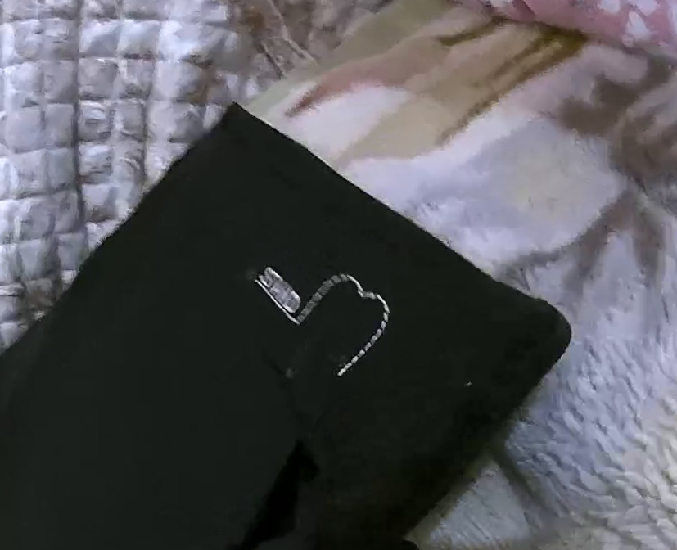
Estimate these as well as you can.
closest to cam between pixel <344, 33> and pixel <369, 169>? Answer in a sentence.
Pixel <369, 169> is nearer the lens.
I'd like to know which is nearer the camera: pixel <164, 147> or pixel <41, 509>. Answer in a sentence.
Pixel <41, 509> is nearer.
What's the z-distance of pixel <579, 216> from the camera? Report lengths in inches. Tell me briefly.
Maybe 5.1 in.
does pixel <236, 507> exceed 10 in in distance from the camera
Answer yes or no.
no
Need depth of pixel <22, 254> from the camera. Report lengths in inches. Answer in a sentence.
Pixel <22, 254> sits about 13.8 in away.
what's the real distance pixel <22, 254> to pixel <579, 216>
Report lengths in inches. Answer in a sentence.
That's roughly 15.3 in.
